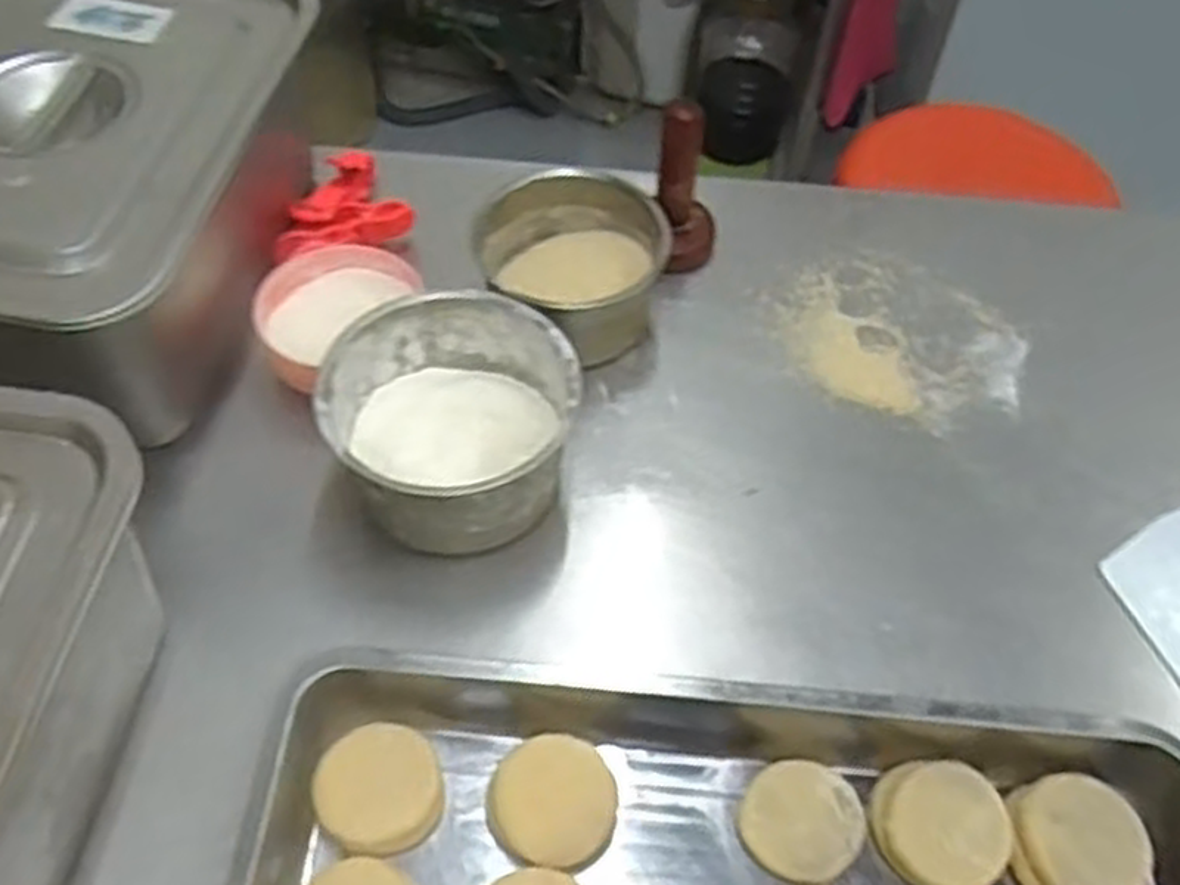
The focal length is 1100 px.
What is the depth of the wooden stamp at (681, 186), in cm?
80.6
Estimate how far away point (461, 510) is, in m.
0.644
